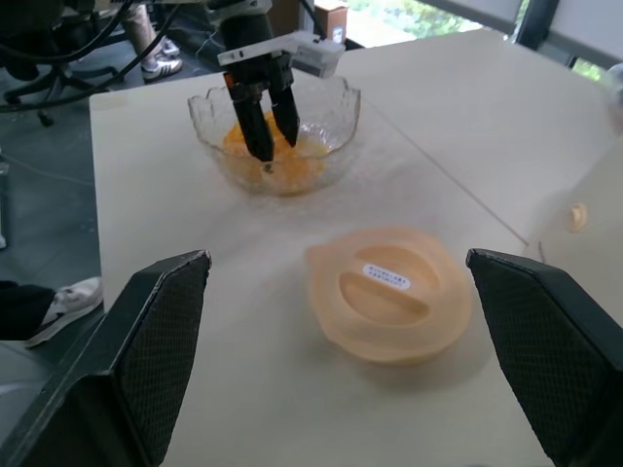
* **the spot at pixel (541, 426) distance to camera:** 0.07 m.
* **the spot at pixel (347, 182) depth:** 0.42 m.
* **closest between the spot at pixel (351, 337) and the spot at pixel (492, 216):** The spot at pixel (351, 337).
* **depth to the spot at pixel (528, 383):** 0.07 m.
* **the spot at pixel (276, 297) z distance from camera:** 0.31 m.
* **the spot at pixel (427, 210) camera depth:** 0.39 m.
